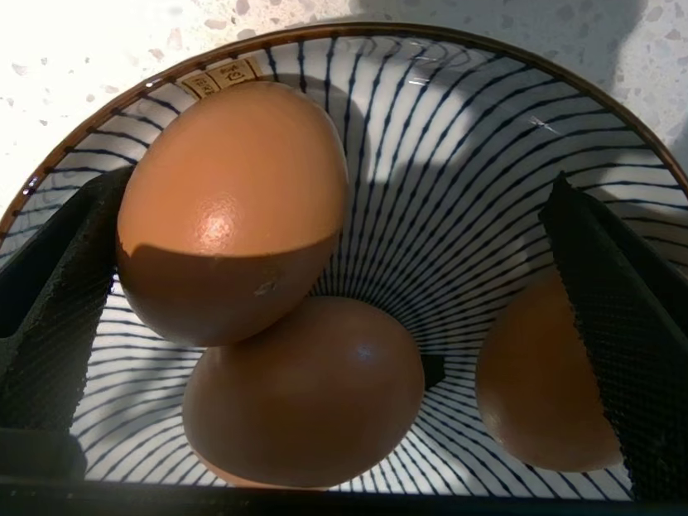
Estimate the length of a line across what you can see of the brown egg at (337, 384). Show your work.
Real size ≈ 5.7 cm
Edges: (199, 455), (415, 344)
Apparent size = √((415 − 199)² + (455 − 344)²) = 243 px
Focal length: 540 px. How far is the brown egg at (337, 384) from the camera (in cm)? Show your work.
Distance = focal length × real size ÷ apparent size = 540 × 5.7 ÷ 243 = 12.7 cm
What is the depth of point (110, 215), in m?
0.11
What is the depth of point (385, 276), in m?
0.15
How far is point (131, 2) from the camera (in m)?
0.12
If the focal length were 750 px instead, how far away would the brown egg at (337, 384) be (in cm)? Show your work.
Distance = focal length × real size ÷ apparent size = 750 × 5.7 ÷ 243 = 17.6 cm
